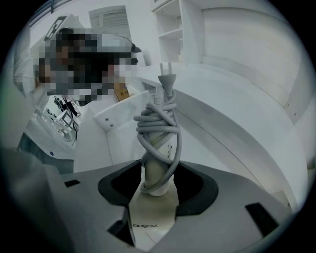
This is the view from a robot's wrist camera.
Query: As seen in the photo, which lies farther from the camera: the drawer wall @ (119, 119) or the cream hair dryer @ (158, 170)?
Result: The drawer wall.
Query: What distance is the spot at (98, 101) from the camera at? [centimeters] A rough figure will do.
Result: 78 centimeters.
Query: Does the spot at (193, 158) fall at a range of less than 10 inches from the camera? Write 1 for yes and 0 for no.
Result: 1
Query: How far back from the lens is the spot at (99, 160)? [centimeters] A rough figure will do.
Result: 13 centimeters.
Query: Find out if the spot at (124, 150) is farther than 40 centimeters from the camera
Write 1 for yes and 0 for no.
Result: 0
